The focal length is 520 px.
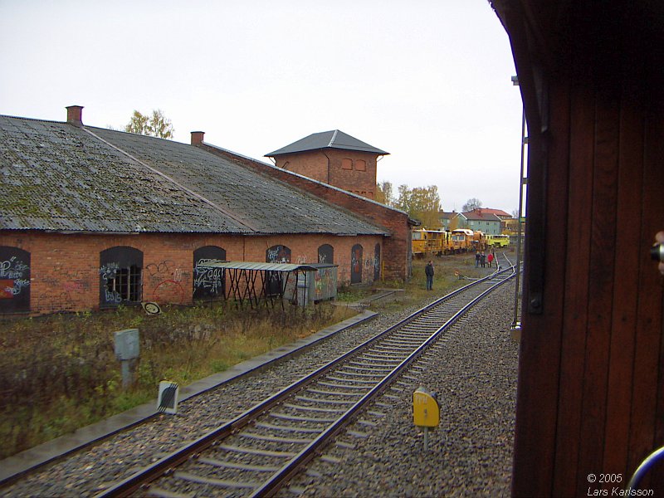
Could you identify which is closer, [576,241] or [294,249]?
[576,241]

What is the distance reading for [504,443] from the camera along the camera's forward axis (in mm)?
6461

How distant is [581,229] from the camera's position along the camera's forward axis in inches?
128

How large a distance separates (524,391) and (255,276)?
16.4 meters

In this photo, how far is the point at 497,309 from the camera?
19172 millimetres

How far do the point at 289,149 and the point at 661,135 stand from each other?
37975mm

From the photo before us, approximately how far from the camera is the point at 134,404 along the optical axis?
8094 mm

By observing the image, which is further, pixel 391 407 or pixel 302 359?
pixel 302 359

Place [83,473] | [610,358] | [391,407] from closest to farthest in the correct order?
[610,358] → [83,473] → [391,407]

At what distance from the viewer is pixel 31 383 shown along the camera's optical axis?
307 inches

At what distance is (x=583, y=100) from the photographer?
3.27 meters

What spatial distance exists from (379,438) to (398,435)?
0.90ft

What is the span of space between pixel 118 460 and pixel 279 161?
3582 centimetres

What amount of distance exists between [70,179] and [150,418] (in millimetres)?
13069

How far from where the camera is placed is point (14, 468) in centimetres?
576

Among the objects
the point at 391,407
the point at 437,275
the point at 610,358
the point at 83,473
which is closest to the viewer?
the point at 610,358

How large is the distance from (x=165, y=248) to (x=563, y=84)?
607 inches

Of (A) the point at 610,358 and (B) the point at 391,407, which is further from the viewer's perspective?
(B) the point at 391,407

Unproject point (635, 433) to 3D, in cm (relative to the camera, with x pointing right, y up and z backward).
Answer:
(185, -113, -316)

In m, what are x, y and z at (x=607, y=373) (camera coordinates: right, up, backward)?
(1.70, -0.77, -3.20)

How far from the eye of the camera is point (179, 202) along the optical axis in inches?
765

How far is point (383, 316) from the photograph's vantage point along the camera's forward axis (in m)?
17.6

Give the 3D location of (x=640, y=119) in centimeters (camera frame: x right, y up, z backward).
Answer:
(188, 79, -316)
